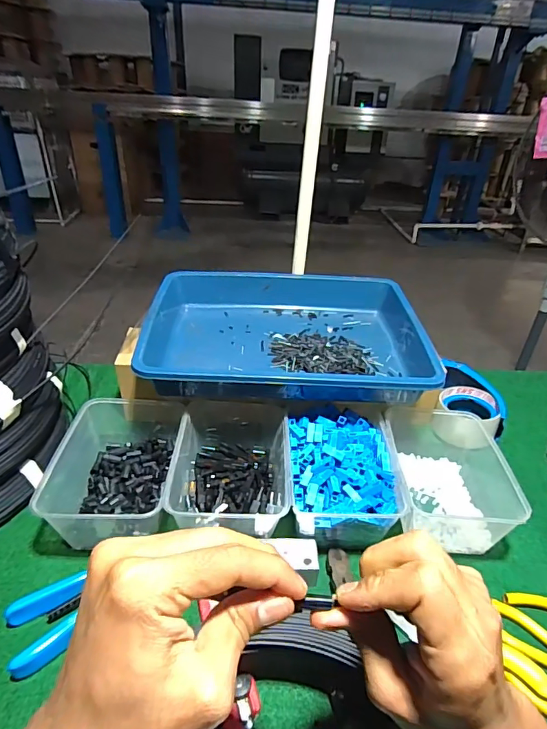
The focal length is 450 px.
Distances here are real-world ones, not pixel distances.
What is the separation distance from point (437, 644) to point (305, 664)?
0.713 feet

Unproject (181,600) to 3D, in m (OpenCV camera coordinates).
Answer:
(-0.037, 0.096, 0.176)

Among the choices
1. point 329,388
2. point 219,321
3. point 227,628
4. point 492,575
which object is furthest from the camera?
point 219,321

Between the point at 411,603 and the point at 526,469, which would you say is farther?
the point at 526,469

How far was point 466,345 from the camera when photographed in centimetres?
228.4

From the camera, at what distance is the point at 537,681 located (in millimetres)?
334

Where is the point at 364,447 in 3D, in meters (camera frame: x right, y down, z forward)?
(0.102, 0.095, 0.496)

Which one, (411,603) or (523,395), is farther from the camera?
(523,395)

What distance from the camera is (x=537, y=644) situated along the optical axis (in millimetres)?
373

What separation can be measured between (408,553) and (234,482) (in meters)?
0.319

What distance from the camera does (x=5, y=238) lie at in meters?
0.436

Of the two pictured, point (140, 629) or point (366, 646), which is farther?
point (366, 646)

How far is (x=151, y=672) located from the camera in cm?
16.4

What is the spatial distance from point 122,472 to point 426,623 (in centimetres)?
41.4

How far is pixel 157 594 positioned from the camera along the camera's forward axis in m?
0.172

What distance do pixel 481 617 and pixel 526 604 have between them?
27.1 cm

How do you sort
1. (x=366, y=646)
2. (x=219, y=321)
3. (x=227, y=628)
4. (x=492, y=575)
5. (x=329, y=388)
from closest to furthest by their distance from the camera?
(x=227, y=628) < (x=366, y=646) < (x=492, y=575) < (x=329, y=388) < (x=219, y=321)

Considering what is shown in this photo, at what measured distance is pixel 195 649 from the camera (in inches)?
7.01

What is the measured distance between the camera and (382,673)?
20.8 cm

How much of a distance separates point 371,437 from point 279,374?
13.5 centimetres

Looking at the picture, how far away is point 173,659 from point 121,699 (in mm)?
22

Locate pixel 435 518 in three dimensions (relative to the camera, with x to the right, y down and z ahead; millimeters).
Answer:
(182, 174, 487)

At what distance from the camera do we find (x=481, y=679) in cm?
17.8
